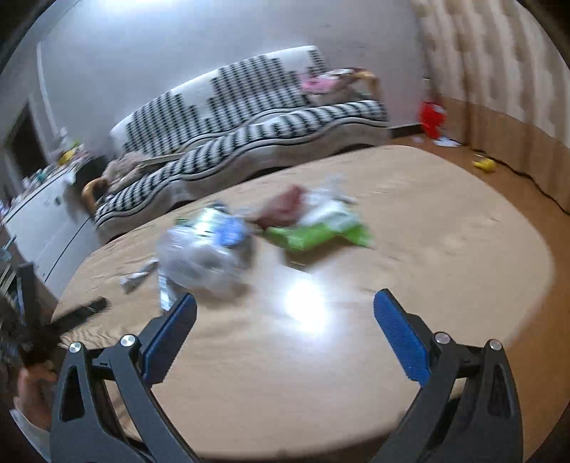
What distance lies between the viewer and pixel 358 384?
15.0cm

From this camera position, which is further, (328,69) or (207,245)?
(328,69)

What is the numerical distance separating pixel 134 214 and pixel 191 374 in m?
0.956

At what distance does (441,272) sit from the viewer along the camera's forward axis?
0.205 metres

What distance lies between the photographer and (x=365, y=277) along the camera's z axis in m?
0.238

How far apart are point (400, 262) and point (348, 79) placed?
3.745 feet

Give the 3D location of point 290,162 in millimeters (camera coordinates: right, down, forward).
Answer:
(19, -305, 899)

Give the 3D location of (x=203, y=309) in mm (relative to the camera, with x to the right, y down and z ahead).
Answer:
(-110, 100, 264)

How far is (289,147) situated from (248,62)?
0.849 meters

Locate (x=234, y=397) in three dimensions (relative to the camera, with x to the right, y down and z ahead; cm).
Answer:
(-5.0, 15.9, 16.5)

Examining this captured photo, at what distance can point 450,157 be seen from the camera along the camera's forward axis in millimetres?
1260

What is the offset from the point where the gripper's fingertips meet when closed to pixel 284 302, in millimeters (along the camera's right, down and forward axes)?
(-3, 42, 115)

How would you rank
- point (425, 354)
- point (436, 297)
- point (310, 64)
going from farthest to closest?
point (310, 64) > point (436, 297) > point (425, 354)

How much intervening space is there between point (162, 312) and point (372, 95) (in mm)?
1192

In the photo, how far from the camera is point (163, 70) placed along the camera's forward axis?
3.460ft

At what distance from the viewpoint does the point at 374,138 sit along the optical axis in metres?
0.907

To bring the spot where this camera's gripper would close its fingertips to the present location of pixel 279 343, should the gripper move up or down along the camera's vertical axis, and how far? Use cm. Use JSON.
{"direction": "down", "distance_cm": 7.5}

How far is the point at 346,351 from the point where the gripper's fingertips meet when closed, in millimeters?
105

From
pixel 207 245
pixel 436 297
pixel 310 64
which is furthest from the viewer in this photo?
pixel 310 64

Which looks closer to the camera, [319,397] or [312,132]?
[319,397]

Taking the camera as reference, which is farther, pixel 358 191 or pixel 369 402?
pixel 358 191

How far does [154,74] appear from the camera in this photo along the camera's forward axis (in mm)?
1049

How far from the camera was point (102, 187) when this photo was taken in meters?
0.925

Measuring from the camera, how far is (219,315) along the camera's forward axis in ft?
0.824

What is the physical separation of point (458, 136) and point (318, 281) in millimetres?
2057

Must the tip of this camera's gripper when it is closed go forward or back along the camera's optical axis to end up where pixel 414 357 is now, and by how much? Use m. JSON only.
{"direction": "back", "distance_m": 0.065}

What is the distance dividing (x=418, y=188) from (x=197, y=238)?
1.225 ft
